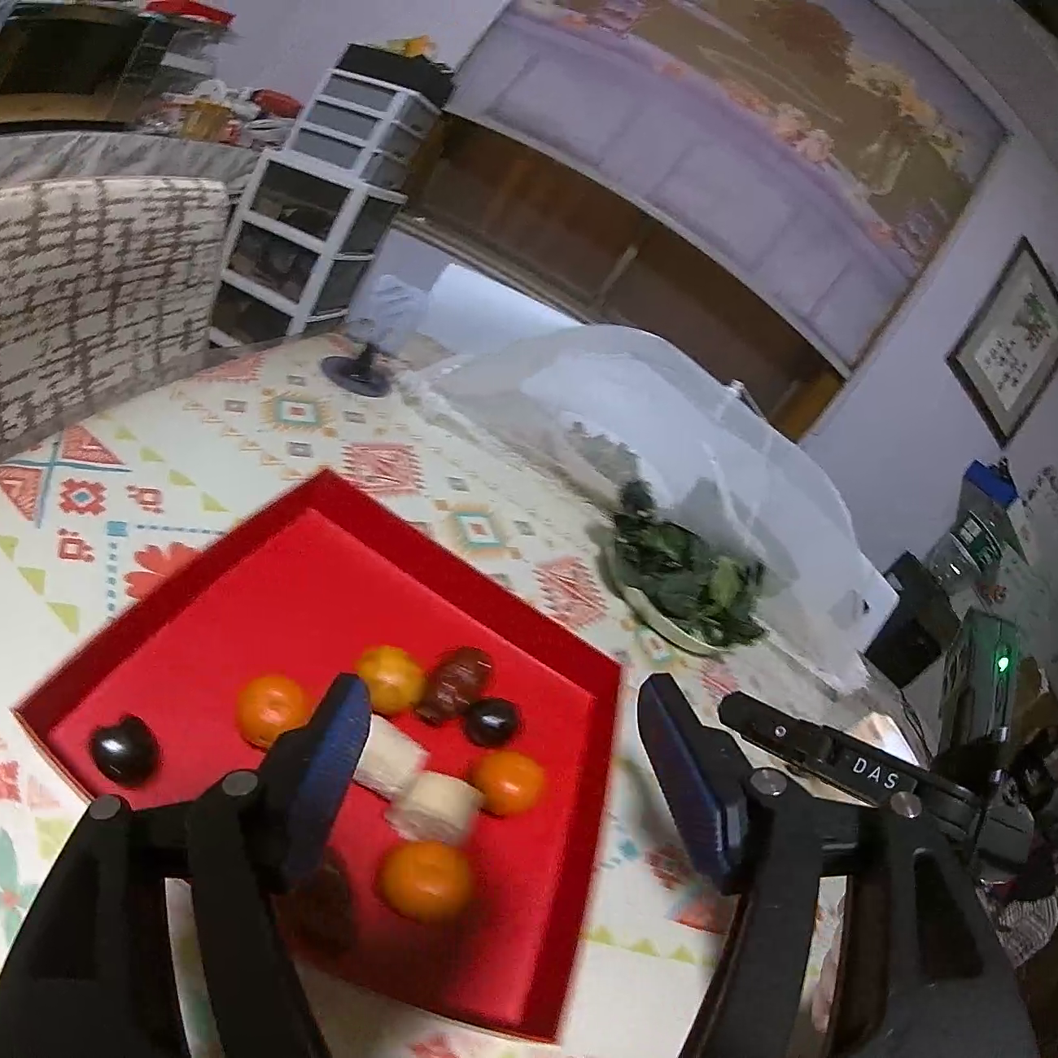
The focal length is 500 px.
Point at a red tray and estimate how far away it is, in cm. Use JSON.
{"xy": [324, 578], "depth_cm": 27.5}
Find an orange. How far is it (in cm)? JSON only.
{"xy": [423, 880], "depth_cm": 15.4}
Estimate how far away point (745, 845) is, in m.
0.066
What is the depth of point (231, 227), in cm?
108.4
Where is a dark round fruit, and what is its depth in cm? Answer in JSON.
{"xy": [491, 721], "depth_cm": 23.9}
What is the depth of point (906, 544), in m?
1.427
